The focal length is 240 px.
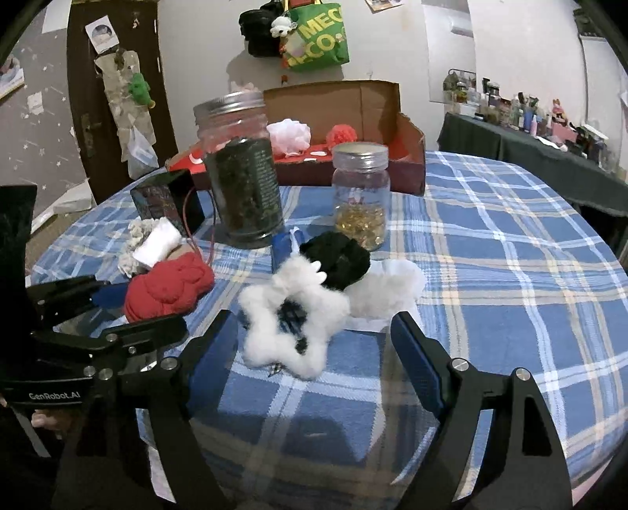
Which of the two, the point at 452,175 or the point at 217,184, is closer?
the point at 217,184

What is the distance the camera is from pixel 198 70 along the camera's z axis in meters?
1.156

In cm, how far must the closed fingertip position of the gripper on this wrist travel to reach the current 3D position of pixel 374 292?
3.9

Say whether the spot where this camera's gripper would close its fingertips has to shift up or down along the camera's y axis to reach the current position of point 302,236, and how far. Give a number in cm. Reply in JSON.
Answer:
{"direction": "up", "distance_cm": 4.7}

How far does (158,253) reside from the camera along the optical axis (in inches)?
6.91

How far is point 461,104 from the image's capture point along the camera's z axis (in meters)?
0.934

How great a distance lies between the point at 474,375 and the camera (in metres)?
0.060

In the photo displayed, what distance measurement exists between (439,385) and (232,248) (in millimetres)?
185

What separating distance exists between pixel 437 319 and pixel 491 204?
0.654ft

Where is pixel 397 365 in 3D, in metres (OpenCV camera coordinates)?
(0.043, 0.058, 0.107)

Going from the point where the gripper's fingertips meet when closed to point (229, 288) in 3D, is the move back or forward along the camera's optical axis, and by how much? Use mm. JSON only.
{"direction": "forward", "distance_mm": 39}

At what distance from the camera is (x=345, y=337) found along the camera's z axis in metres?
0.126

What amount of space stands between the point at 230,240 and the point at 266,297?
0.348 ft

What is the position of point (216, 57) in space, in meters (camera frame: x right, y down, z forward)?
(-0.609, -1.233, 1.092)

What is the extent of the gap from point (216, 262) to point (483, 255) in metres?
0.222

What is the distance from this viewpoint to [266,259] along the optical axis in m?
0.189

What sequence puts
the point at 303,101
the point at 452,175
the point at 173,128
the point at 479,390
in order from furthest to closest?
the point at 173,128
the point at 303,101
the point at 452,175
the point at 479,390

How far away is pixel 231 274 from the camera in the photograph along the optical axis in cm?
17.9

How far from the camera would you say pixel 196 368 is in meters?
0.068

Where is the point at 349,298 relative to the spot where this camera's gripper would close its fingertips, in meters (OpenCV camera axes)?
(0.021, -0.008, 0.010)

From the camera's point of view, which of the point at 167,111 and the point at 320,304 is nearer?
the point at 320,304

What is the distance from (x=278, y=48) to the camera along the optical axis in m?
0.923

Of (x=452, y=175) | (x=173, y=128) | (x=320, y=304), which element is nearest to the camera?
(x=320, y=304)

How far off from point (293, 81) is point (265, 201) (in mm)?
1340

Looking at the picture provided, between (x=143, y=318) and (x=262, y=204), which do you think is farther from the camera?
(x=262, y=204)

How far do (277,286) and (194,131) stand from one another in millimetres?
1785

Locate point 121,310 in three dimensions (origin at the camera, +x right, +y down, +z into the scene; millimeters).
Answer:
(-159, 51, 152)
